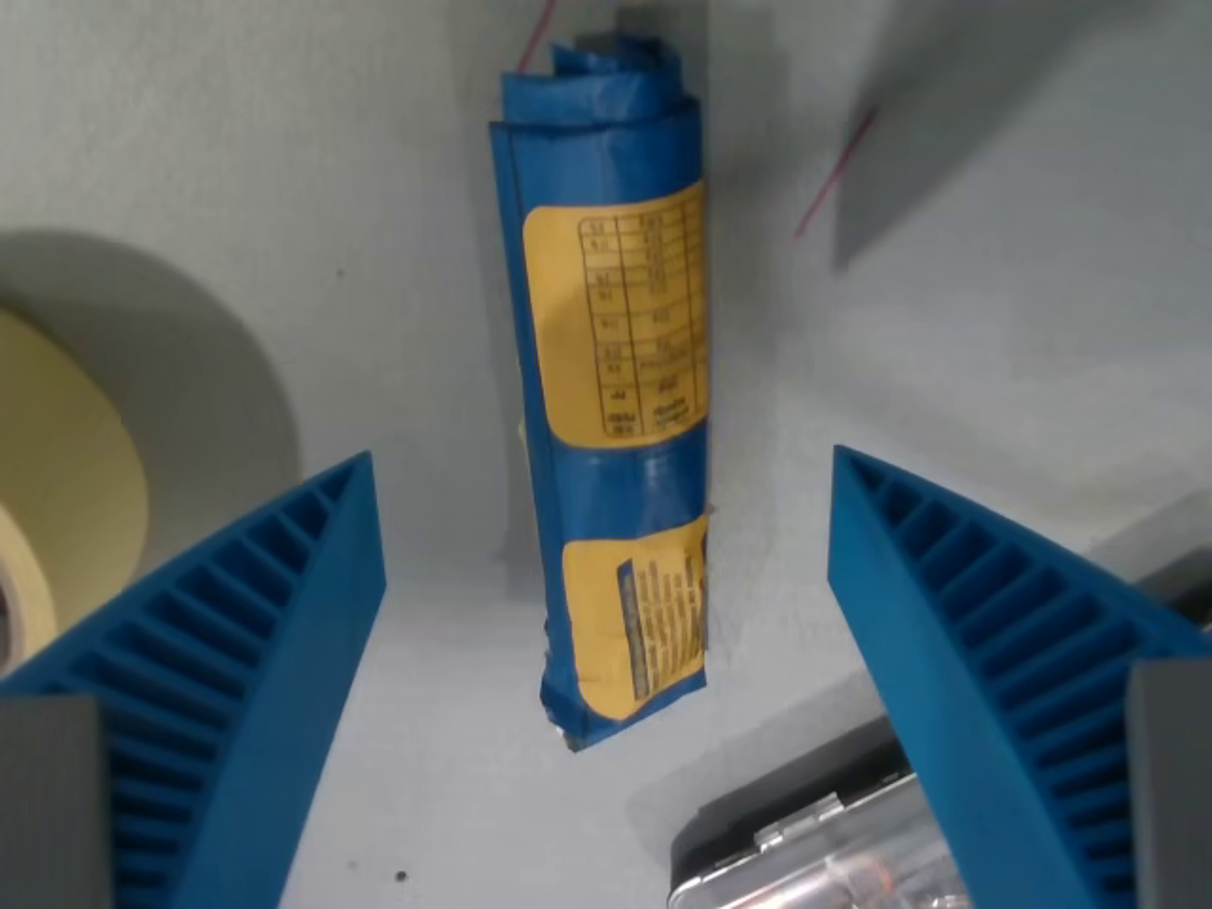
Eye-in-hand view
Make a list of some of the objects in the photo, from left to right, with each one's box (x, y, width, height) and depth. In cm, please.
yellow tape roll: [0, 311, 148, 356]; 23.5 cm
blue rolled wrapper: [490, 36, 218, 712]; 20.1 cm
clear plastic case: [668, 775, 303, 134]; 29.5 cm

